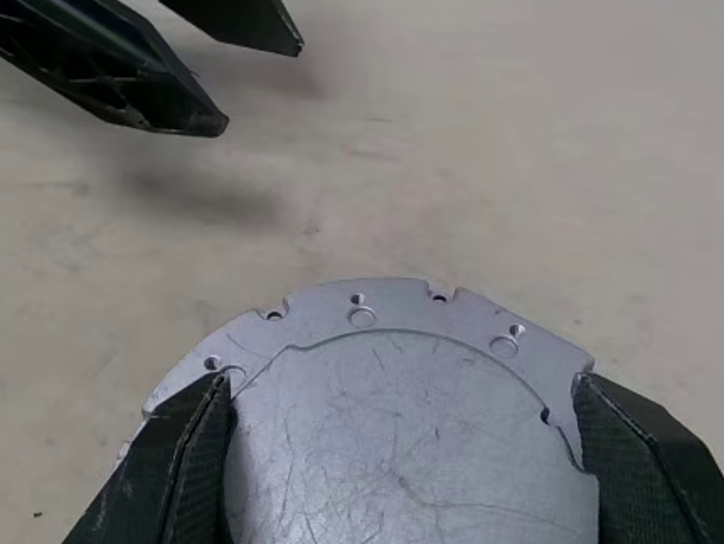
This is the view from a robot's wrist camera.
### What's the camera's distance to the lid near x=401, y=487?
9.2 cm

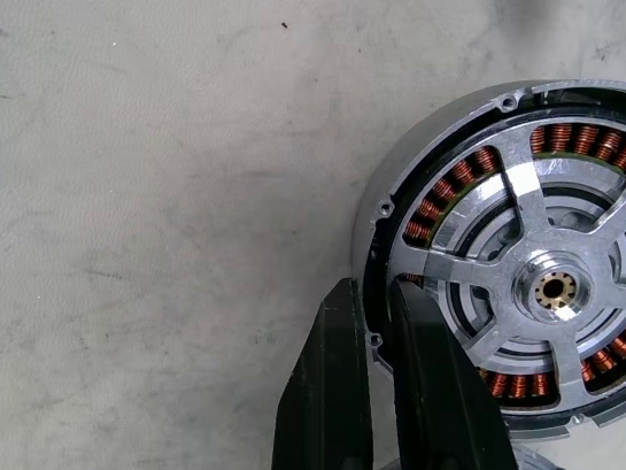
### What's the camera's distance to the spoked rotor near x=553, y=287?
9.5 cm

